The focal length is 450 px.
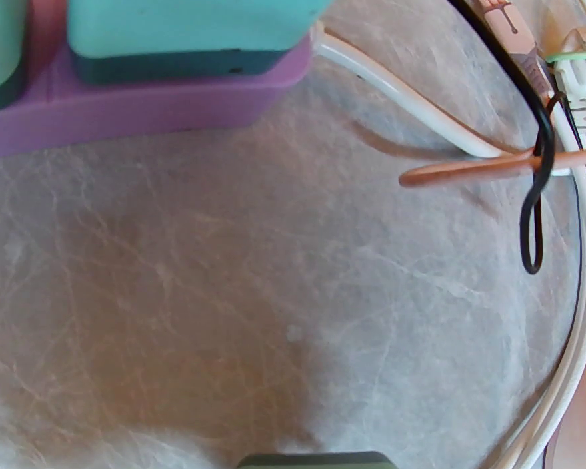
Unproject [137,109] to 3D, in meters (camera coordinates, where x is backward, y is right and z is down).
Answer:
(-0.087, -0.032, -0.027)

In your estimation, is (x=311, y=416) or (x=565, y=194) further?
(x=565, y=194)

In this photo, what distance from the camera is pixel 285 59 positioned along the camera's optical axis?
8.9 centimetres

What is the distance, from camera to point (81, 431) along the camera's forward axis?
0.319ft

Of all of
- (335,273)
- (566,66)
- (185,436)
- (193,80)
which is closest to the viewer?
(193,80)

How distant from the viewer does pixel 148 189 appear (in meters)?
0.108

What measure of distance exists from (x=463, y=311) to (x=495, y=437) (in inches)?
2.41

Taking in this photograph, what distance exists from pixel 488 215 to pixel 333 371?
0.274ft

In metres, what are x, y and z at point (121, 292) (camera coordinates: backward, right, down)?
(-0.104, -0.042, 0.014)

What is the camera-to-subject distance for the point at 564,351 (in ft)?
0.589

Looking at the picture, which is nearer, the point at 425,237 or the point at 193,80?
the point at 193,80

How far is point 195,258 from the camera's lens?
0.369 ft

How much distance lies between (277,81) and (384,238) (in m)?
0.066

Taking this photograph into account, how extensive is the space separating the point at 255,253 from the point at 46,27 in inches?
3.09

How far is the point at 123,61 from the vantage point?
0.066 metres

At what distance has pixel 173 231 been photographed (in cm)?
11.1

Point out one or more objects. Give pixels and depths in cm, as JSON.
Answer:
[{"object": "purple socket strip", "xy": [80, 109], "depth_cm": 7.7}]

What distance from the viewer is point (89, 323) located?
0.330 ft
